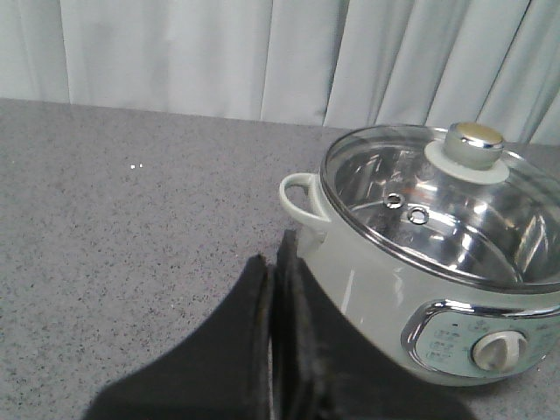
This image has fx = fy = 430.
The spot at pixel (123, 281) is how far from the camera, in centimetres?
42.5 cm

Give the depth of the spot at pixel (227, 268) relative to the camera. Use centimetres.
45.7 cm

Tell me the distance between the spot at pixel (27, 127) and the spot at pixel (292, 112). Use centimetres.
41.5 cm

